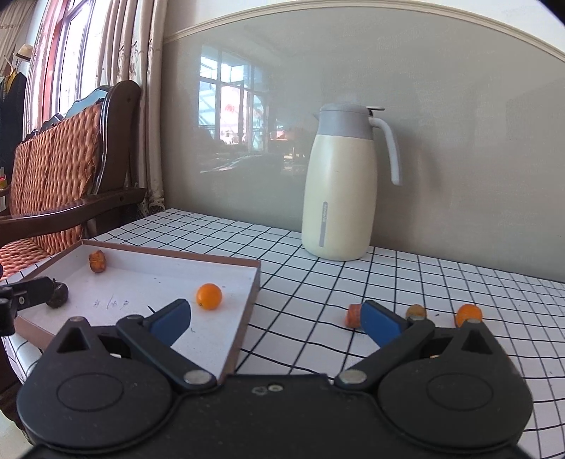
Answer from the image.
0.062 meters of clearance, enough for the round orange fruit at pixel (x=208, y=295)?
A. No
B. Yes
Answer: B.
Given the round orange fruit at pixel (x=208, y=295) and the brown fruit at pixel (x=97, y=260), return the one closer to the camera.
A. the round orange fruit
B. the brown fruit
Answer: A.
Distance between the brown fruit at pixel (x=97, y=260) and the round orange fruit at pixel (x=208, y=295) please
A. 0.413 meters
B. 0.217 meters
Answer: B.
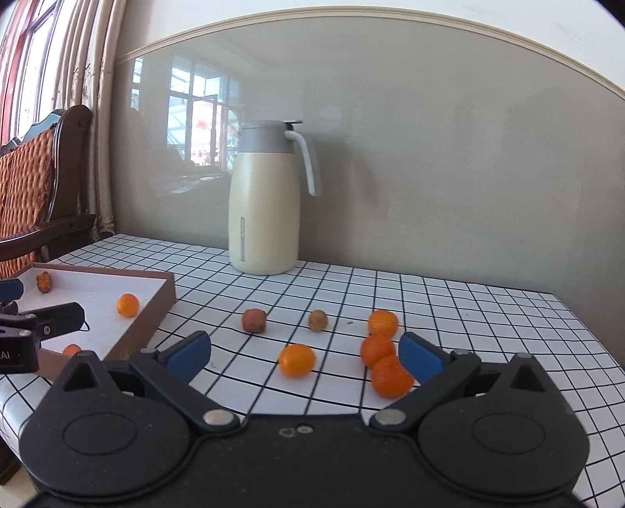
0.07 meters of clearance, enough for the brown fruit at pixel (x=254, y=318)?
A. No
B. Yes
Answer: B.
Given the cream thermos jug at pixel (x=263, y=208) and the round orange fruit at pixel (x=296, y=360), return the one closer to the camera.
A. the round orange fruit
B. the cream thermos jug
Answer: A.
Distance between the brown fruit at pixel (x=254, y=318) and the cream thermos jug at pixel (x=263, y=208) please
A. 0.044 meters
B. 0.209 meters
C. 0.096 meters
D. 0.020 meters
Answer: B.
